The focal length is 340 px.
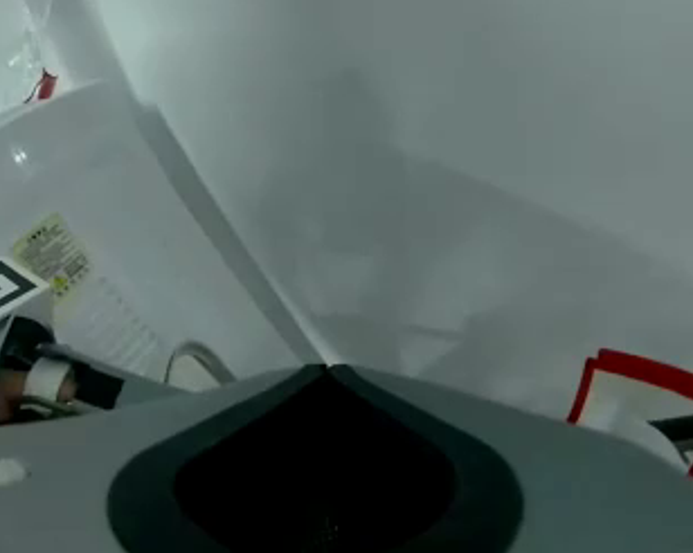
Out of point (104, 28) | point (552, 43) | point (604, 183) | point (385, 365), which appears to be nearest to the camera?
point (552, 43)

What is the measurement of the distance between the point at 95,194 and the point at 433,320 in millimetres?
386

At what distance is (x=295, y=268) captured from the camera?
1.395ft

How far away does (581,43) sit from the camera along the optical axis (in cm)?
15.4

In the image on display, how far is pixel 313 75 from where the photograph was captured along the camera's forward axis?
0.236 meters

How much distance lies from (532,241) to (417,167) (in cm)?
12.1

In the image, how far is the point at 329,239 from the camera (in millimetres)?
366

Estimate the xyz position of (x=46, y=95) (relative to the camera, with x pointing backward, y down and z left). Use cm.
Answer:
(-27.5, -19.1, 34.9)

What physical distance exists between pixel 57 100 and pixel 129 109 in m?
0.075

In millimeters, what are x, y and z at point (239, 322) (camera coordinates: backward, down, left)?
(-429, 61, 135)

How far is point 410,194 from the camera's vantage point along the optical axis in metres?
0.288

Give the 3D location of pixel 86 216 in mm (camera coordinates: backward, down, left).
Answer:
(-270, -47, 244)

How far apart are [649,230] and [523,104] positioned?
153 mm

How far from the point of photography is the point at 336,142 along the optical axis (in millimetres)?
275

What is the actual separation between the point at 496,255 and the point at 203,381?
13.55 inches

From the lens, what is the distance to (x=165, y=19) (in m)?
0.235

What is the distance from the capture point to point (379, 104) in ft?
0.777

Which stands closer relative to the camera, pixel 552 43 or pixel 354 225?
pixel 552 43

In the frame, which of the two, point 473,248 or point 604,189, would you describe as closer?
point 604,189

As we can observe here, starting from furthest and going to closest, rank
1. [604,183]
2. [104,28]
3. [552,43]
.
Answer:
[104,28], [604,183], [552,43]

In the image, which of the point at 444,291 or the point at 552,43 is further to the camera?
the point at 444,291

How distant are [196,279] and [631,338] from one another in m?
0.485

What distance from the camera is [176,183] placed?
1.147 feet
